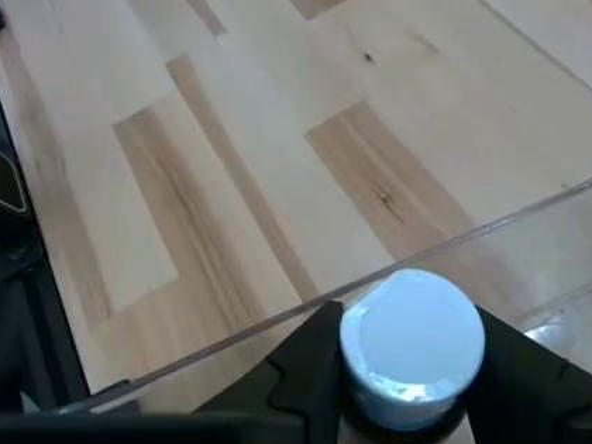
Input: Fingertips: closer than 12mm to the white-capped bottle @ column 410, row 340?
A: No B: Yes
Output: A
